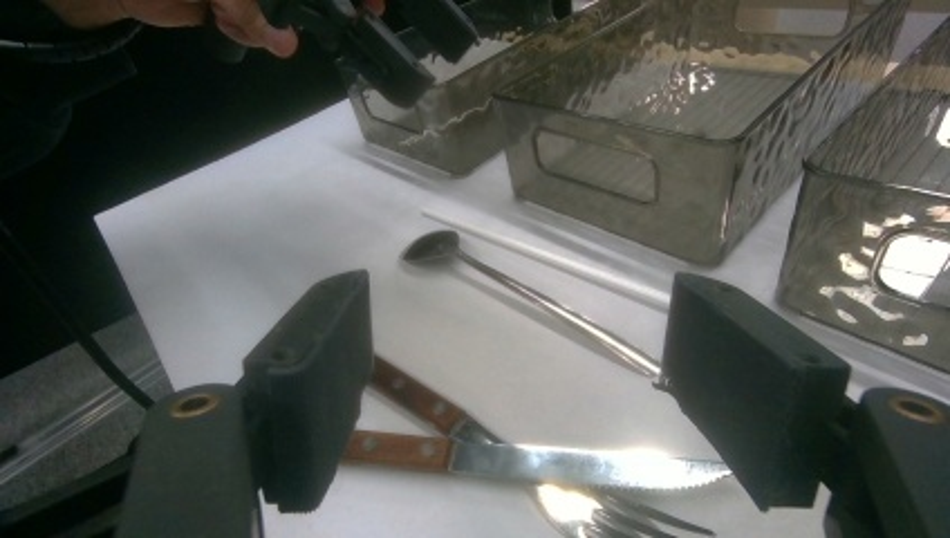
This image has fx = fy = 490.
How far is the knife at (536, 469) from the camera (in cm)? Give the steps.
True span ~ 1.3 cm
Edge pixels: (536, 483), (538, 447)
Span in the image = sqrt((538 - 536)**2 + (483 - 447)**2) = 36 px
Distance = focal length * true span / span in the image = 490 * 1.3 / 36 = 17.7 cm
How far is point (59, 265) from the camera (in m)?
1.19
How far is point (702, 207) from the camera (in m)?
0.24
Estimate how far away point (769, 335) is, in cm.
7.3
